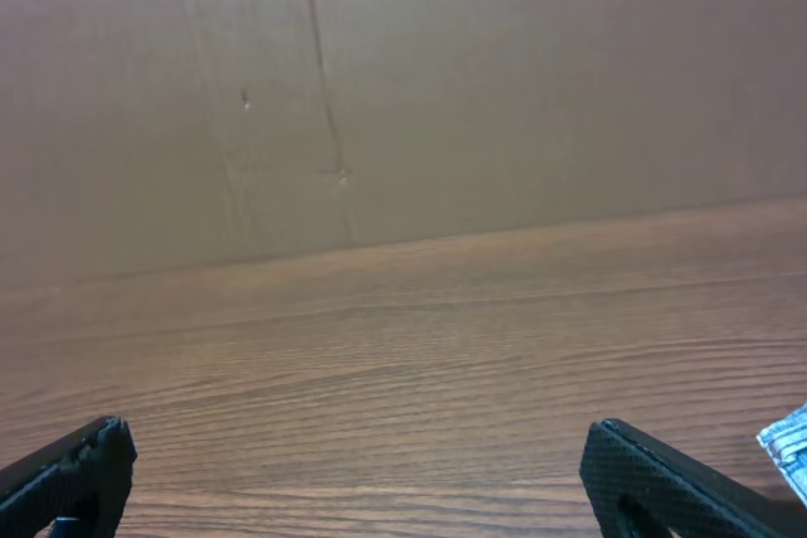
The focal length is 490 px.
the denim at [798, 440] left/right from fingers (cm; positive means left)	-19.3
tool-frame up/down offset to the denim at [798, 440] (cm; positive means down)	8.6
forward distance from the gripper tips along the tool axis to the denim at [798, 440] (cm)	9.0
